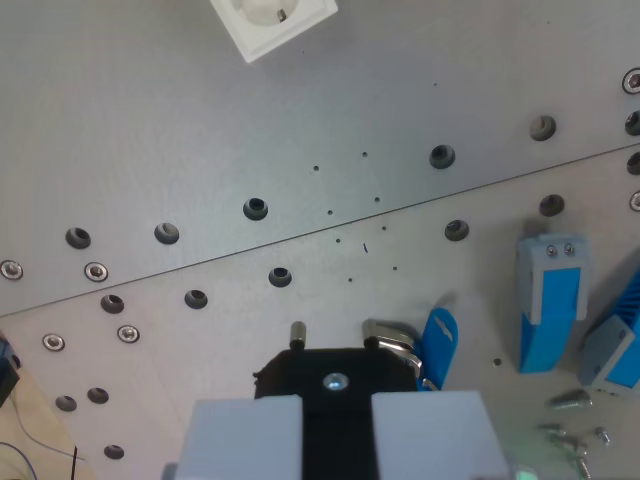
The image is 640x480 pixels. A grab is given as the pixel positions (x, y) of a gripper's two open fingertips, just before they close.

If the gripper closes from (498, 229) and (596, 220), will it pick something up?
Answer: No

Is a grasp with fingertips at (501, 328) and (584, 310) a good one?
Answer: Yes

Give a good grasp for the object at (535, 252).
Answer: [[485, 301], [598, 303]]

